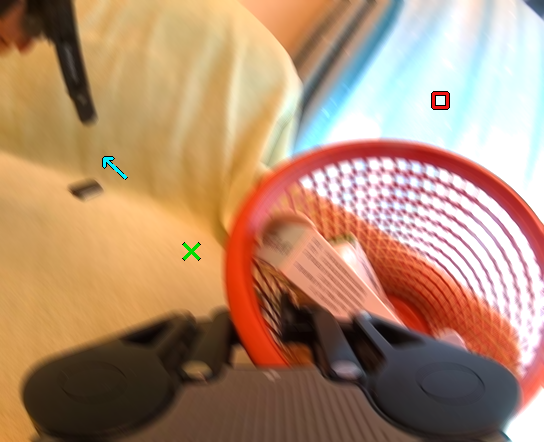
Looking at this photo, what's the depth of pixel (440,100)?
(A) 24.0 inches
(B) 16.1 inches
B
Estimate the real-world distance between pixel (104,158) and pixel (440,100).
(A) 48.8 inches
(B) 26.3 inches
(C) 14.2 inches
B
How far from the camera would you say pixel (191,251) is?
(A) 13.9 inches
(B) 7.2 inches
A
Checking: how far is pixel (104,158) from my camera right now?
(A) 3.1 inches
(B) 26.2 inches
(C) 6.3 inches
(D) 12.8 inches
D
